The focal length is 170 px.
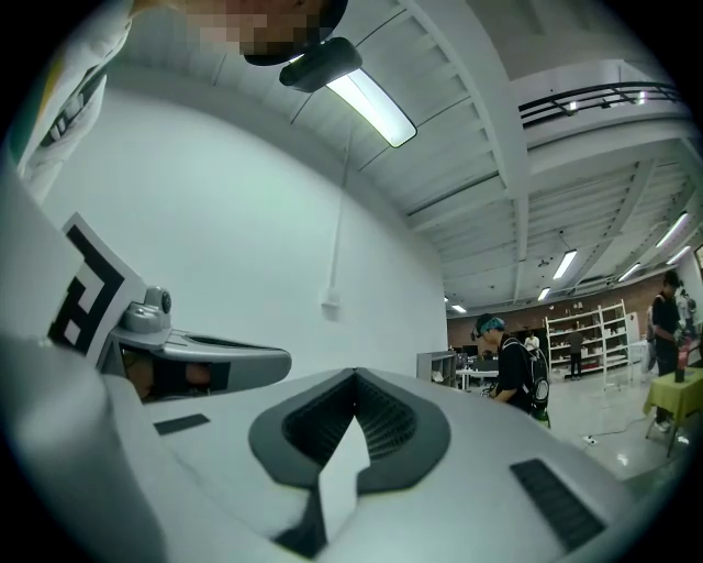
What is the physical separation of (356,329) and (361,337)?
64mm

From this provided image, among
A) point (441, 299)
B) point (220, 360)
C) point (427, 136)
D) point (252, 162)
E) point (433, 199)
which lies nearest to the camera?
point (220, 360)

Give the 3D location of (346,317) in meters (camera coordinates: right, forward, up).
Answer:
(-0.033, 0.915, -0.178)

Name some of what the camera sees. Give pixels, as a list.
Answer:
- teal cap [493,324]

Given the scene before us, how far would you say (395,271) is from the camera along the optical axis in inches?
54.25

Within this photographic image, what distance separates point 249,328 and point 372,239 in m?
1.013

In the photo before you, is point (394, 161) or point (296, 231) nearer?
point (296, 231)

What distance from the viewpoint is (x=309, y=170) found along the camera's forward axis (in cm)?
93.5

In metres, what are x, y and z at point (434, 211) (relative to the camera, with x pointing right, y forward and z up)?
(0.873, 1.582, 0.785)

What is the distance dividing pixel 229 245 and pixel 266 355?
663 mm

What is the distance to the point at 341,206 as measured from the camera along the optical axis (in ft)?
3.510

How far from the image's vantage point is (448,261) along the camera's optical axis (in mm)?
2660

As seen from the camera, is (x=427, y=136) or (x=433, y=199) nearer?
(x=427, y=136)

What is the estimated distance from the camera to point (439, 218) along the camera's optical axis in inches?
60.50

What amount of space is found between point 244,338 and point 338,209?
0.922 m

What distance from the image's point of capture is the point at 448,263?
2719 mm

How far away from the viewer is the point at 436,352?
1584 millimetres

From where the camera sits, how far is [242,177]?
63.4cm
